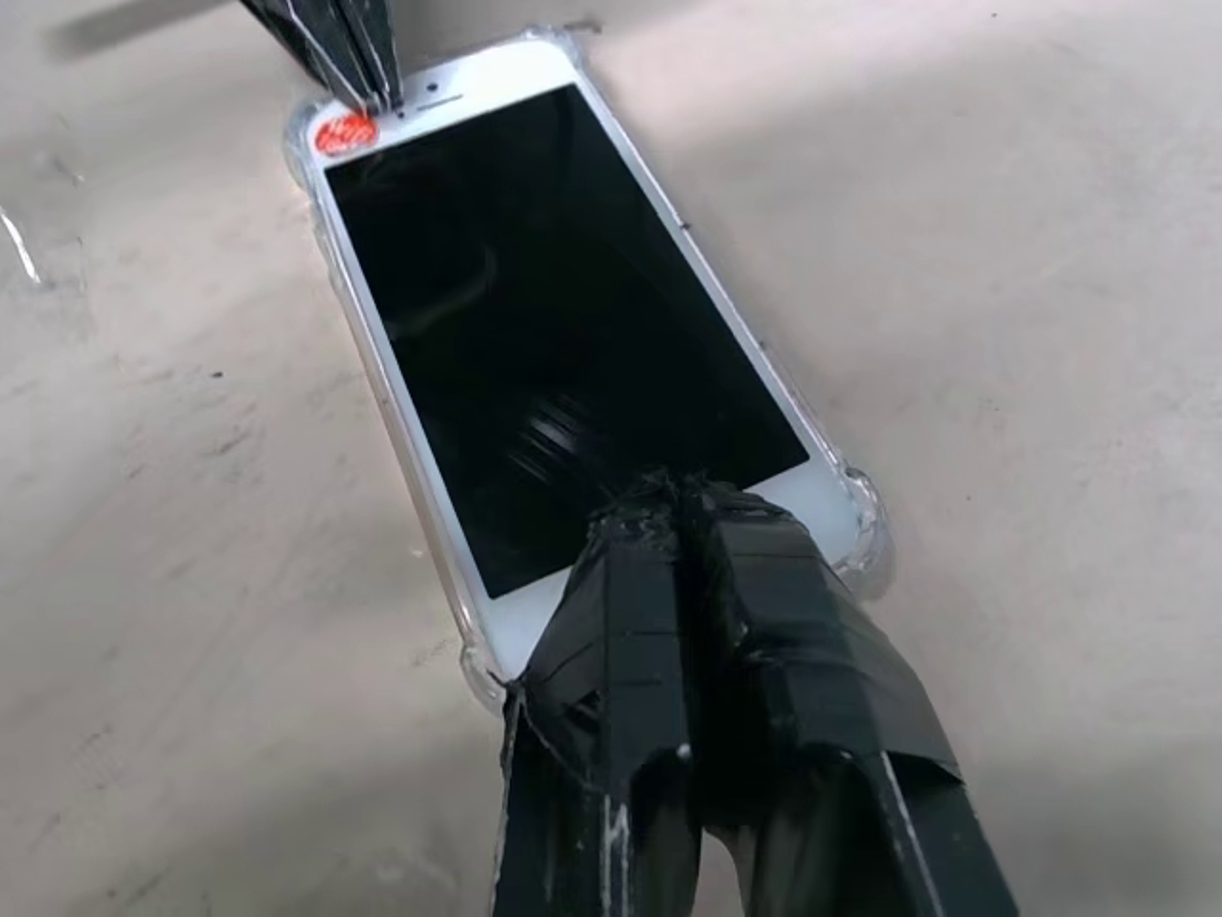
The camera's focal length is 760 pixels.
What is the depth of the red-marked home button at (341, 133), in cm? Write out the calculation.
Actual size ≈ 1.1 cm
Endpoints: (313, 142), (375, 124)
Size in pixels = √((375 - 313)² + (142 - 124)²) = 65 px
Distance from the camera = focal length · actual size / size in pixels = 760 · 1.1 / 65 = 12.9 cm
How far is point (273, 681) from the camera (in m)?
0.095
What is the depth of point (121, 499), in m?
0.108
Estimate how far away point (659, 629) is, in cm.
6.4
